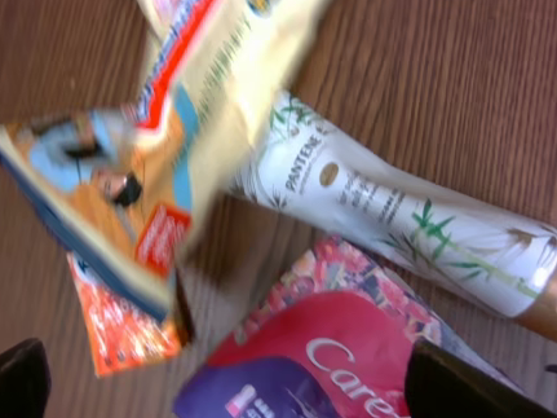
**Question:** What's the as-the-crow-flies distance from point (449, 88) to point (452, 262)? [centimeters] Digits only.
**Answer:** 11.4

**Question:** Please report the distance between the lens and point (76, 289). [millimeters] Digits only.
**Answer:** 247

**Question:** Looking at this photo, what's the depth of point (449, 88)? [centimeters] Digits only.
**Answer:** 26.0

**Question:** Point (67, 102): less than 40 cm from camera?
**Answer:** yes

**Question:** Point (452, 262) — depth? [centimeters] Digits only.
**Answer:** 20.1

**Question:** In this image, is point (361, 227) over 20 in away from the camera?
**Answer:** no

